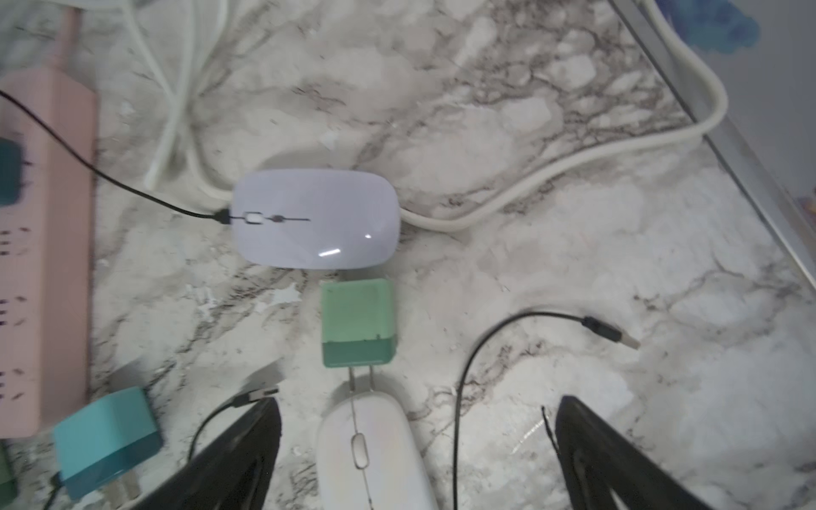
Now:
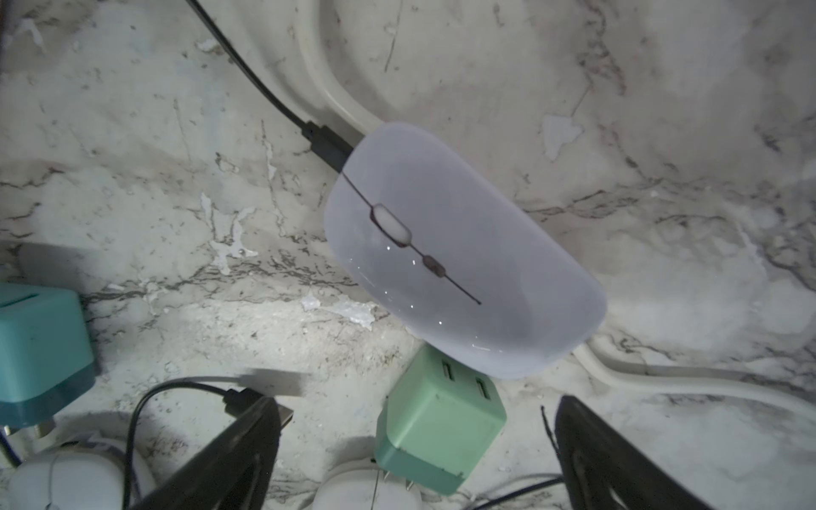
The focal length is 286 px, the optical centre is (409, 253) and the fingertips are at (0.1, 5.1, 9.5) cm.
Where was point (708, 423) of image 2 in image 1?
[564, 208]
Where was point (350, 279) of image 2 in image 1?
[275, 278]
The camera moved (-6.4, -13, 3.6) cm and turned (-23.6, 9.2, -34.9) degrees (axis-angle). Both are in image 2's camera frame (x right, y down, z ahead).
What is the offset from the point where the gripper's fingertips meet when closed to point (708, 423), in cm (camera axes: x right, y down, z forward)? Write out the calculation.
Same point in image 1: (564, 208)
Lens distortion: small
With the camera's turn undone = (564, 208) rotated by (23.6, -9.2, 34.9) degrees = (554, 180)
Parallax in y = 180 - 423 = -243 px
Pixels from centre = 180 - 253 = -73 px
Depth = (focal length * move down - pixels from centre * move ahead) / parallax = (286 * (-13) - (-73) * 3.6) / (-243) = (-3718 - (-262.8)) / (-243) = -3455.2 / (-243) = 14.2 cm
Right of the camera ~ 14.9 cm
Down from the camera ~ 7.9 cm
From the fingertips = (right, down, depth) - fingertips = (14.9, 7.9, 14.2) - (0.1, 5.1, 9.5) = (14.8, 2.8, 4.7) cm
If I closed now, would that point be between the fingertips? no
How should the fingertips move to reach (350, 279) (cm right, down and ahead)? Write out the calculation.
Same point in image 1: (275, 278)
Lens distortion: small
With the camera's turn undone = (275, 278) rotated by (23.6, -9.2, 34.9) degrees = (248, 41)
Parallax in y = 41 - 279 = -238 px
Pixels from centre = 41 - 253 = -212 px
Depth = (focal length * move down - pixels from centre * move ahead) / parallax = (286 * (-13) - (-212) * 3.6) / (-238) = (-3718 - (-763.2)) / (-238) = -2954.8 / (-238) = 12.4 cm
Right of the camera = (x - centre x) * depth / focal length = (350 - 409) * 12.4 / 286 = -2.6 cm
Down from the camera = (y - centre y) * depth / focal length = (279 - 253) * 12.4 / 286 = 1.1 cm
From the fingertips = (right, down, depth) - fingertips = (-2.6, 1.1, 12.4) - (0.1, 5.1, 9.5) = (-2.7, -4.0, 2.9) cm
If I closed now, would that point be between the fingertips? no
